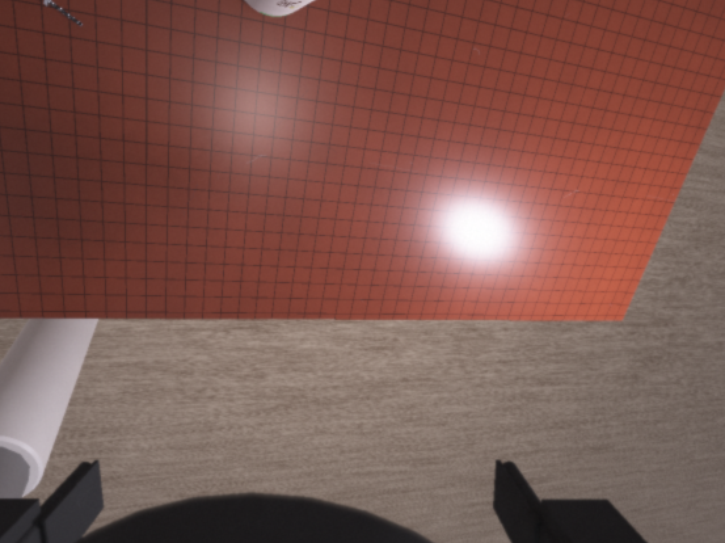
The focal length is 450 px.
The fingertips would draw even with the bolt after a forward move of 9.7 in.
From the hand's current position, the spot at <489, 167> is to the right.
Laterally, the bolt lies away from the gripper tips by 7.6 in left.
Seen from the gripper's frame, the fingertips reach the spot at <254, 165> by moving 2.4 in left, 4.1 in up and 12.5 in forward.
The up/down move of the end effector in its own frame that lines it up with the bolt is 8.4 in up.
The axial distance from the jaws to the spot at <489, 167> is 15.3 in.
